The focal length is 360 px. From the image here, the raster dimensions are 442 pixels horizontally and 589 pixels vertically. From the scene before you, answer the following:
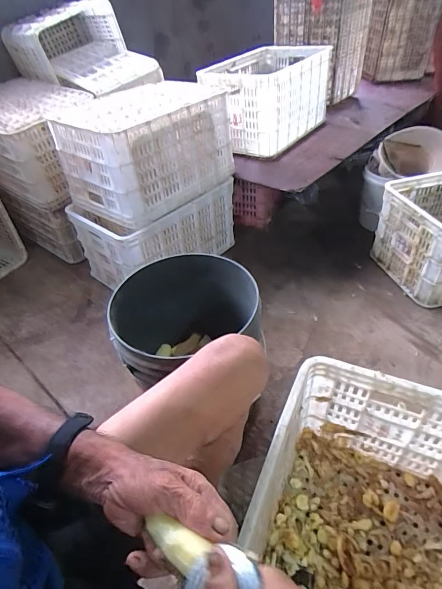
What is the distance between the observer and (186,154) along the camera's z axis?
1.182 metres

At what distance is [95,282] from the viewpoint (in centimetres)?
140.1

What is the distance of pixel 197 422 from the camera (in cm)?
46.6

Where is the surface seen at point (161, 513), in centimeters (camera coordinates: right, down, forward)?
(-5.1, 18.7, 30.5)

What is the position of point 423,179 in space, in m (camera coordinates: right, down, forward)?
(0.717, -0.408, 1.266)

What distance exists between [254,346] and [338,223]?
1232 millimetres

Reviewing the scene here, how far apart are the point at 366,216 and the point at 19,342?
56.77 inches

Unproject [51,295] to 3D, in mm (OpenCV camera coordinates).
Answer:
(-648, 3, 1362)

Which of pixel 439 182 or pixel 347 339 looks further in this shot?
pixel 439 182

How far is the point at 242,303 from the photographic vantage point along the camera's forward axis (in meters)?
0.839

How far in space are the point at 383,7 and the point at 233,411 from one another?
2.587 metres

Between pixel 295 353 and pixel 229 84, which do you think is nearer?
pixel 295 353

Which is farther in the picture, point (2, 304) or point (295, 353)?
point (2, 304)

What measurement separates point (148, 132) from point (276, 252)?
0.711 metres

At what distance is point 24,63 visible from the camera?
1.490 m

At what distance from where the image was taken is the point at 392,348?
42.31 inches

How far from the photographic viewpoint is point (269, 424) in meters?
0.913

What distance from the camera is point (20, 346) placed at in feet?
3.928

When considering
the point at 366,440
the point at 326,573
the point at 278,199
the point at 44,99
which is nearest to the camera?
the point at 326,573

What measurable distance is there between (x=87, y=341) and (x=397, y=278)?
1.091 metres

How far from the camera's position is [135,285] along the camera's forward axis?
797mm

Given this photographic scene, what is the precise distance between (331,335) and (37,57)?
1556 mm

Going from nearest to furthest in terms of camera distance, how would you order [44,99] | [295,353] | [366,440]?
1. [366,440]
2. [295,353]
3. [44,99]
